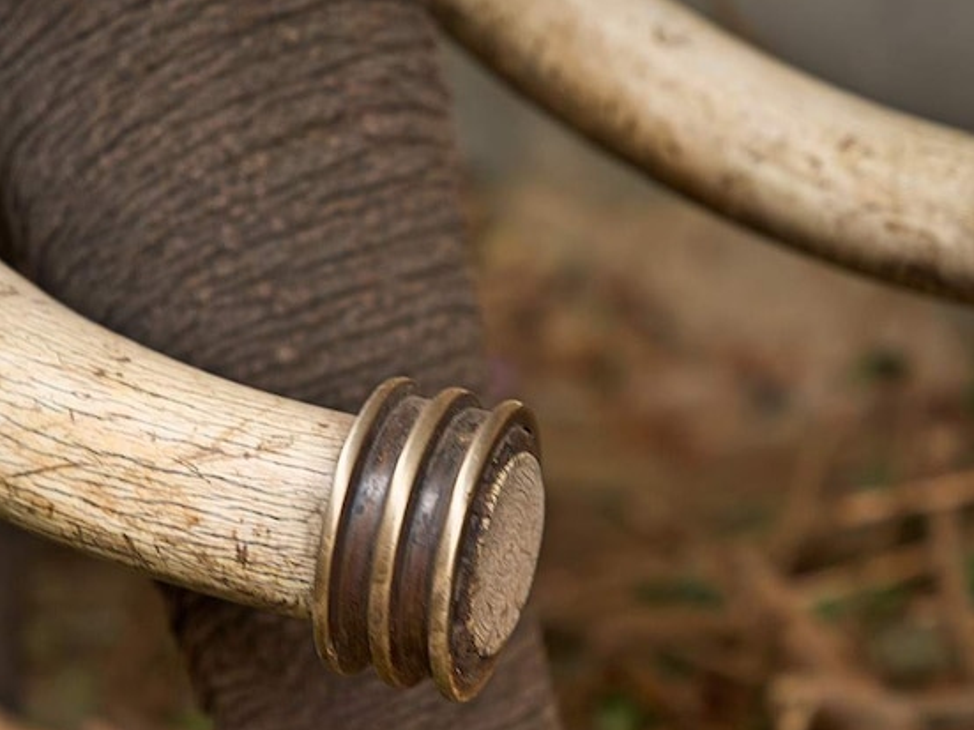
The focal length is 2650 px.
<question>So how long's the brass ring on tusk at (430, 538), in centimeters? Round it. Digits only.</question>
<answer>10</answer>
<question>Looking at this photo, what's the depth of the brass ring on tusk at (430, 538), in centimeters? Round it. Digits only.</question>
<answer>90</answer>
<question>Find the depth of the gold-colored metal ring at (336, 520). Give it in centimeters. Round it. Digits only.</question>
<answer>91</answer>
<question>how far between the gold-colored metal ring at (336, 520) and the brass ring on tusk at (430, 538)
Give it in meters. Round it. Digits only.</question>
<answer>0.03</answer>
